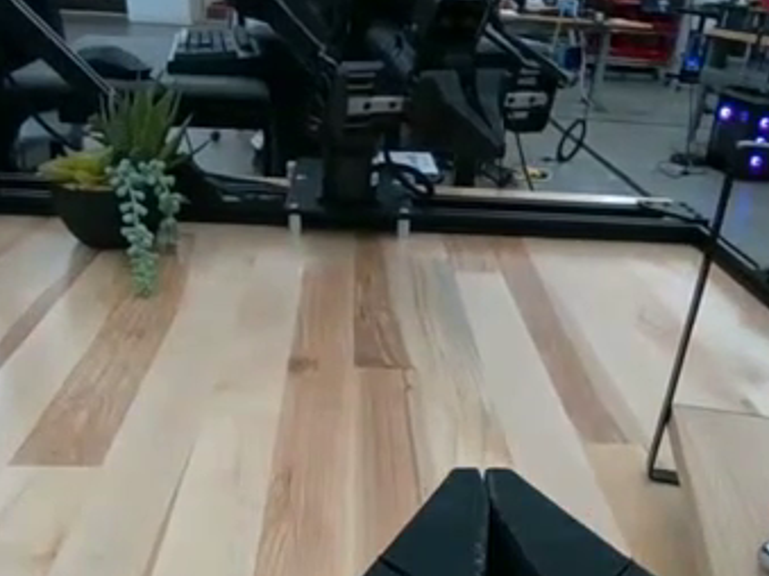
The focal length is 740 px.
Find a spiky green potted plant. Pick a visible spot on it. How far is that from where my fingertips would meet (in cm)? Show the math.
Where the fingertips would meet: at (486, 498), depth ≈ 10.9 cm
Spiky green potted plant: at (112, 180), depth ≈ 60.6 cm
Ahead = object depth - fingertip depth = 60.6 - 10.9 = 49.7 cm
Right of the fingertips ≈ -25.9 cm
Down from the fingertips ≈ -17.7 cm
Total distance = √(ahead² + right² + down²) = √(49.7² + (-25.9)² + (-17.7)²) = 58.8 cm
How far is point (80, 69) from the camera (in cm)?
65.3
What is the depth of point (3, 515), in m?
0.341
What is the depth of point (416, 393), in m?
0.469
